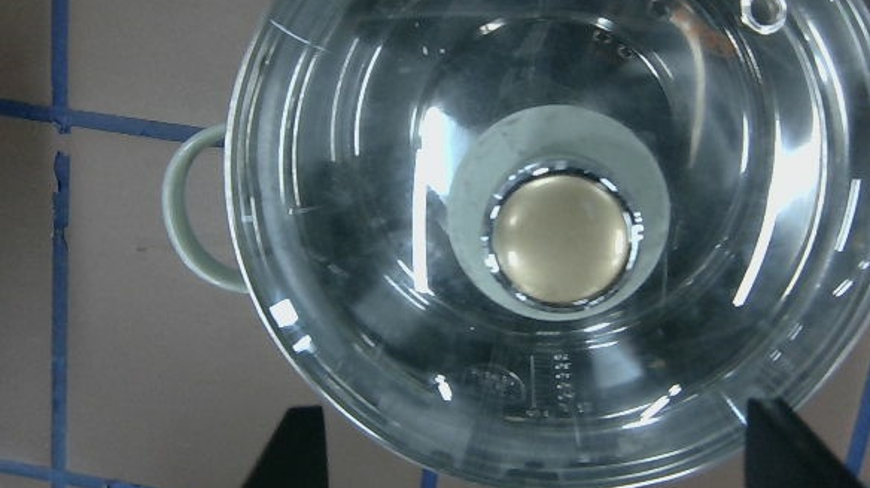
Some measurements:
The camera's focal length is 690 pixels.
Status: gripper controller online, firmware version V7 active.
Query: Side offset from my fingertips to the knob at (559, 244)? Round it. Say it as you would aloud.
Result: right: one centimetre
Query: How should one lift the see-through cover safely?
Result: Grip it firmly by the central knob and raise it straight up, taking care not to knock it.
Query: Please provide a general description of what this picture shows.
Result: A pot with a transparent lid is viewed from above on a brown surface marked with blue tape, with dark gripper fingers at the lower edge.
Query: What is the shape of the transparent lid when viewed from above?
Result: Round.
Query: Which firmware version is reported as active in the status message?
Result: The active firmware version is V7.
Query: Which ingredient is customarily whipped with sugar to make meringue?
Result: Egg whites.
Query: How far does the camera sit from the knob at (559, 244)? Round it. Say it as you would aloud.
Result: nineteen centimetres
